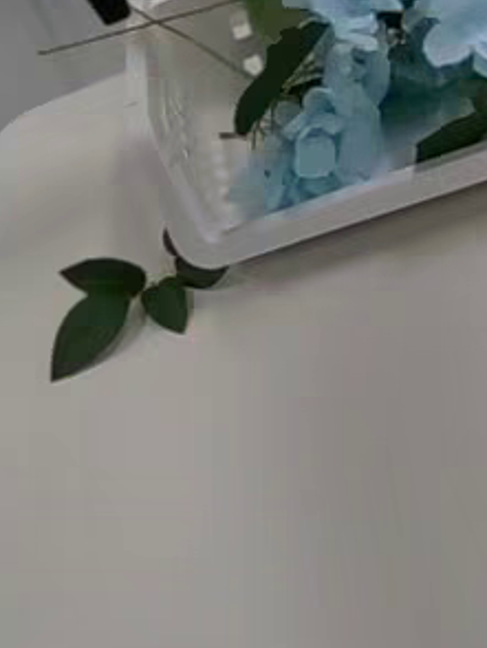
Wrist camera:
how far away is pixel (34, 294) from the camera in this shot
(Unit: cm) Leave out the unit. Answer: 66.5
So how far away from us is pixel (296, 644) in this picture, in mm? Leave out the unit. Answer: 385
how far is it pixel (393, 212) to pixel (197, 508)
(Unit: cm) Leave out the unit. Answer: 25.5
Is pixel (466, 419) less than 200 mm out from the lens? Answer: Nope.
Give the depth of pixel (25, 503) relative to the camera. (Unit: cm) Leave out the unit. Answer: 50.3
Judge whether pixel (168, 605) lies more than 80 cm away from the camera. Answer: Nope.
